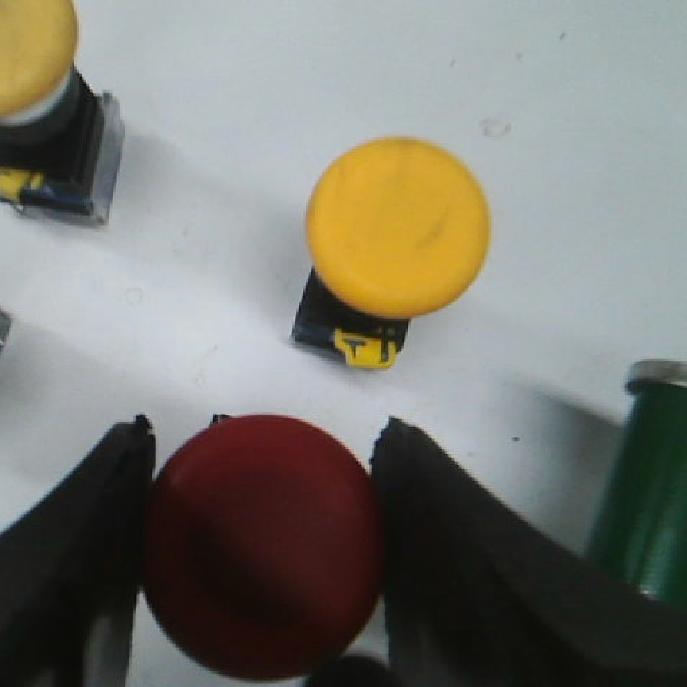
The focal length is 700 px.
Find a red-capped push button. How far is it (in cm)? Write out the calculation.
Pixel: (262, 564)
Edge pixels: (146, 547), (382, 547)
Size in the image = 382 - 146 = 236 px
True size: about 3.7 cm
Depth = focal length * true size / size in the image = 700 * 3.7 / 236 = 11.0 cm
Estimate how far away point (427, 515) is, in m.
0.099
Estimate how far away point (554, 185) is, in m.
0.229
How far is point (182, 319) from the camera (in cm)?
21.6
